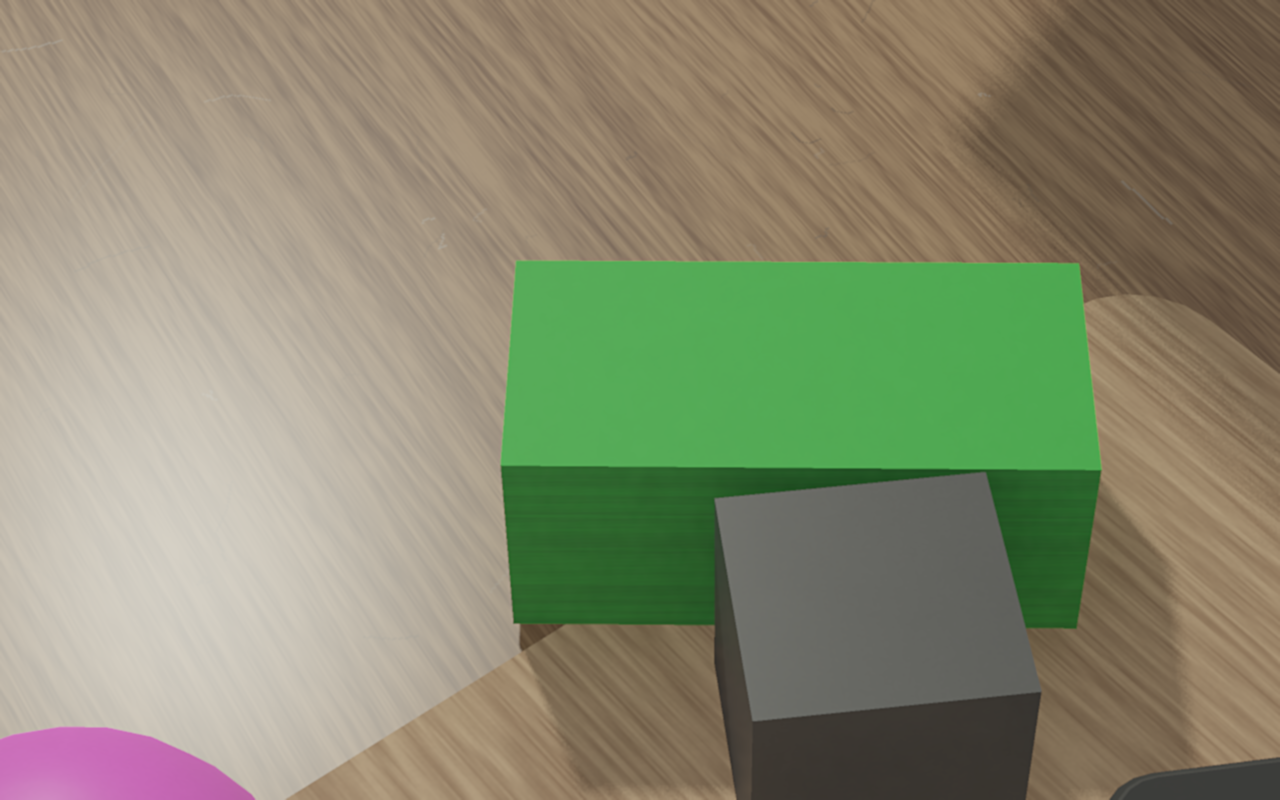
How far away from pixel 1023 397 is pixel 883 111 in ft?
0.390

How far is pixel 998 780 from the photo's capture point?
40.8 cm

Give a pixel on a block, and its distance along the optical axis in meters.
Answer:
[782, 411], 0.431 meters

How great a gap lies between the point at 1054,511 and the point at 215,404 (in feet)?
0.490

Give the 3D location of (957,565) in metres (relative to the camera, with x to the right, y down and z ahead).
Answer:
(0.046, 0.024, 0.408)

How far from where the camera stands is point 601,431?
0.429m

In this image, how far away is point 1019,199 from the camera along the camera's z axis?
0.521 m

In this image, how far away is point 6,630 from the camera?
458mm

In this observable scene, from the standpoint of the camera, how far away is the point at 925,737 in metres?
0.398

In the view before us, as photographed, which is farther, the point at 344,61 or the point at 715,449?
the point at 344,61

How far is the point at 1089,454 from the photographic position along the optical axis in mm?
424

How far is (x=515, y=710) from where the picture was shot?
44.2 cm

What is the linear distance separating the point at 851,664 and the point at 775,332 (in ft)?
0.217

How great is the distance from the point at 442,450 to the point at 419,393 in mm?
14

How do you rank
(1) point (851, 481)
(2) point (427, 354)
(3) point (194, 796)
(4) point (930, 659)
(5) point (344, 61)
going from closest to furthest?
(3) point (194, 796) < (4) point (930, 659) < (1) point (851, 481) < (2) point (427, 354) < (5) point (344, 61)

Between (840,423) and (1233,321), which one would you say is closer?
(840,423)

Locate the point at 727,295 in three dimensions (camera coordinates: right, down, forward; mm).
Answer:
(14, -16, 448)

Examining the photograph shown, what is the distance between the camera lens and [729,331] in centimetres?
44.3
